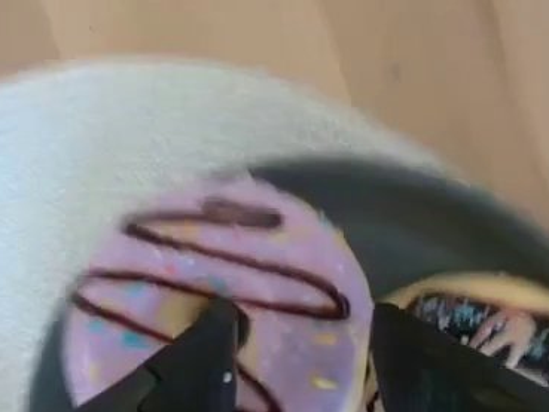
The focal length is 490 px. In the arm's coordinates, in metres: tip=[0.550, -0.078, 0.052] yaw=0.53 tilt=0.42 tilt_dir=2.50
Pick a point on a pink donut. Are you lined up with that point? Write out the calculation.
Pink donut: at (228, 240)
Going straight down, the gripper lands at: (301, 336)
Error right in the image: about -0.016 m
Error up in the image: about 0.022 m
Image right, in the arm's axes = (cos(yaw), sin(yaw)) = (cos(0.53), sin(0.53)) = (0.863, 0.506)
Image up, in the arm's axes = (-sin(yaw), cos(yaw)) = (-0.506, 0.863)
Move = error right * image right + error up * image up = -0.016 * (0.863, 0.506) + 0.022 * (-0.506, 0.863) = (-0.025, 0.011) m
Goal = tip + move = (0.550, -0.078) + (-0.025, 0.011) = (0.525, -0.067) m
Length of the move = sqrt((-0.025)^2 + 0.011^2) = 0.027 m
Lined up (within 0.02 m)? 0.027 >= 0.02, so no
